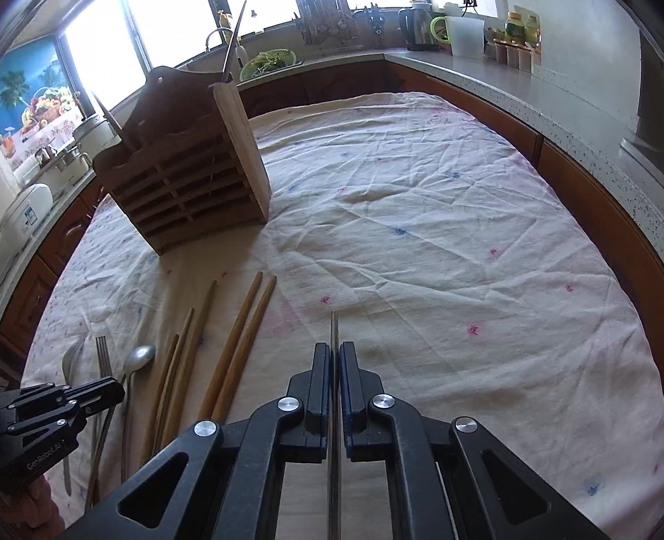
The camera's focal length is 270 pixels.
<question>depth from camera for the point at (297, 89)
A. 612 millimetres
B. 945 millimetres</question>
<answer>B</answer>
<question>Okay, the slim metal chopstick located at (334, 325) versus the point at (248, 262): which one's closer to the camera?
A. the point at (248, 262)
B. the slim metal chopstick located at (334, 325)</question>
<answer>B</answer>
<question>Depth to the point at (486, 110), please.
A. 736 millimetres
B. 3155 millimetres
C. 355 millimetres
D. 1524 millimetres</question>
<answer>C</answer>
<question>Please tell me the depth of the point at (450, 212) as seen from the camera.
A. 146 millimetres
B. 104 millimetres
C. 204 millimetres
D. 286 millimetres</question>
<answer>C</answer>
